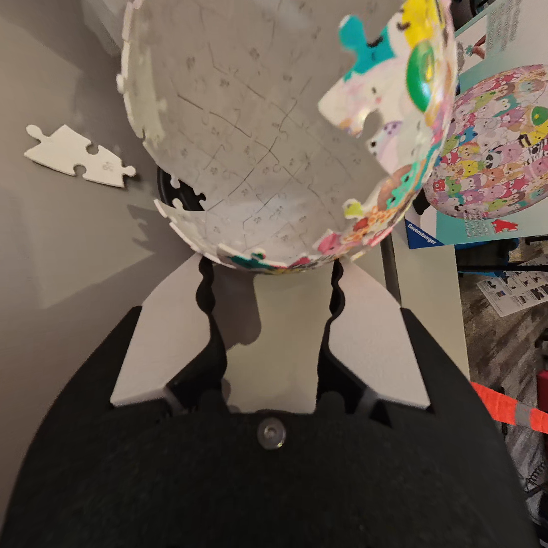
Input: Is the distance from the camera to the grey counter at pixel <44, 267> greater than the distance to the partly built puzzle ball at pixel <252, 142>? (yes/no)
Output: yes
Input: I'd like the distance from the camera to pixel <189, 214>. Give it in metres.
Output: about 0.132 m
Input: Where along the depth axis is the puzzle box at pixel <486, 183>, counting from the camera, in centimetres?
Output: about 21.4 cm
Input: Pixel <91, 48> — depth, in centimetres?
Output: about 12.8 cm
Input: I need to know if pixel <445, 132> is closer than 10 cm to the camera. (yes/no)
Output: yes
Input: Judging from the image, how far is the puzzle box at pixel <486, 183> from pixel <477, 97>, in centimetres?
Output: about 7.6 cm
